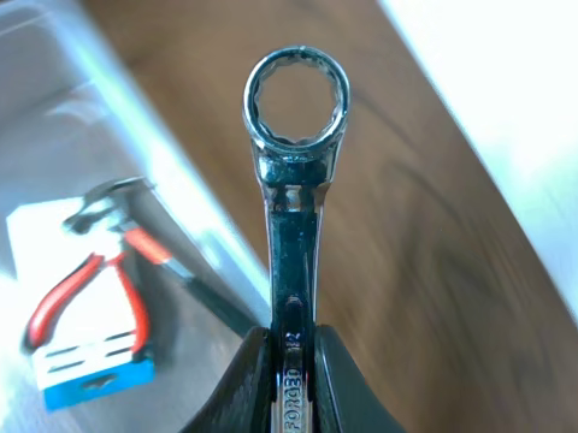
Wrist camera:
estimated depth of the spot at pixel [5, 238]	30.6 centimeters
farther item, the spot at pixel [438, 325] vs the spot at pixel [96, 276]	the spot at pixel [438, 325]
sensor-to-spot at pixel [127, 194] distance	33.4 centimeters
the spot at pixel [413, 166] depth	40.8 centimeters
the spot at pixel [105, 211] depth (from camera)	30.5 centimeters
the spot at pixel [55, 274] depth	28.5 centimeters
